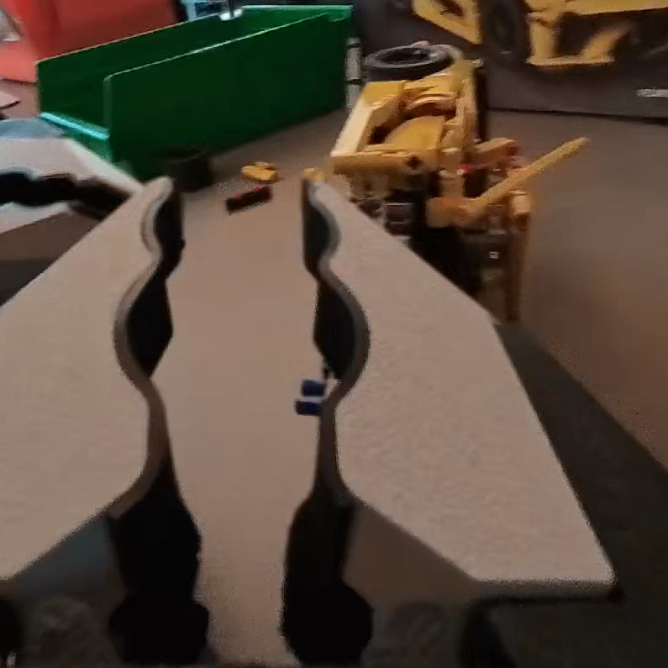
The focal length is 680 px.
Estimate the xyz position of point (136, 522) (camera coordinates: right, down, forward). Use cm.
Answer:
(-2.1, 1.9, 7.1)

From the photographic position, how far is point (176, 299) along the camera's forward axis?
409mm

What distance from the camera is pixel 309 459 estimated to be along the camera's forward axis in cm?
28.5

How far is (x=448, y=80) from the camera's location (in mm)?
301

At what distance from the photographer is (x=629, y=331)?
13.16 inches

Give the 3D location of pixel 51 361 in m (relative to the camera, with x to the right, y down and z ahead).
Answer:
(-0.037, 0.003, 0.085)

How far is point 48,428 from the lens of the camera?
0.252ft

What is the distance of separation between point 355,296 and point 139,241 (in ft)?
0.120

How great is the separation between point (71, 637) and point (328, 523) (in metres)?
0.198

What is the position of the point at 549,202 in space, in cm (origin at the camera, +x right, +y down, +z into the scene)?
(13.9, -9.1, 46.1)

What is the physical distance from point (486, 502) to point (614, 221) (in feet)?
1.288

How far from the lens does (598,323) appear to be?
0.343 m

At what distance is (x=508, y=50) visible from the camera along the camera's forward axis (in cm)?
60.1

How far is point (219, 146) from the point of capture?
644mm

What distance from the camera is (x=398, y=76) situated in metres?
0.316
